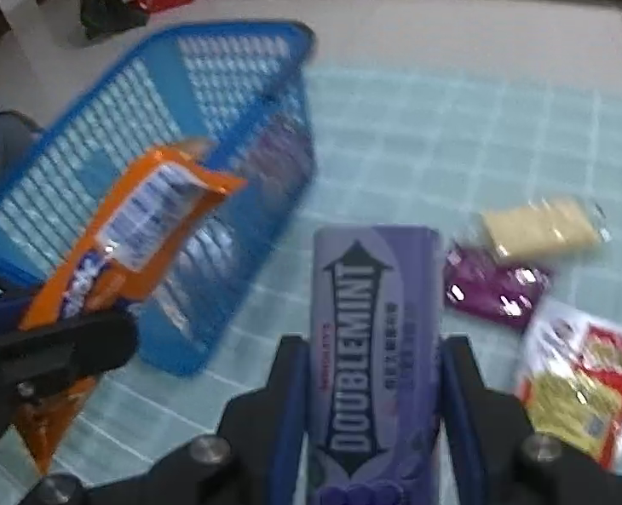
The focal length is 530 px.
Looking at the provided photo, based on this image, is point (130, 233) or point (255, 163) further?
point (255, 163)

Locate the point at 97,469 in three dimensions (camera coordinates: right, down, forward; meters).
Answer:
(-0.150, 0.150, 0.317)

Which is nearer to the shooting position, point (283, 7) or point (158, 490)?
point (158, 490)

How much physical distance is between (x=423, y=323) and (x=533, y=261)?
249mm

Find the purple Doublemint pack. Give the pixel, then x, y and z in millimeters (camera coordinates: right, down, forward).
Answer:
[376,387], at (13, 27, 101)

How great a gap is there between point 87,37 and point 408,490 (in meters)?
2.26

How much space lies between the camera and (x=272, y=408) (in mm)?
92

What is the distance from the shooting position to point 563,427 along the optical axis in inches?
9.96

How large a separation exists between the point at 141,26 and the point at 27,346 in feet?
6.67

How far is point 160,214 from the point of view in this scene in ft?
0.42

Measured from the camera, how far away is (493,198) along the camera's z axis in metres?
0.38

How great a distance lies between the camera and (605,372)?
0.26 m

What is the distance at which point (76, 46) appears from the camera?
191.7cm

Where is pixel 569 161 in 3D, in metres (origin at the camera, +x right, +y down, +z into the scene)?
(0.207, -0.072, 0.379)

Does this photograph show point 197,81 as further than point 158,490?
Yes

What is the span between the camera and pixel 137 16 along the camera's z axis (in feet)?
5.95

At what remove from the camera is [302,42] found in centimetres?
34.0

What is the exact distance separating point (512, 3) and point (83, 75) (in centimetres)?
148.3
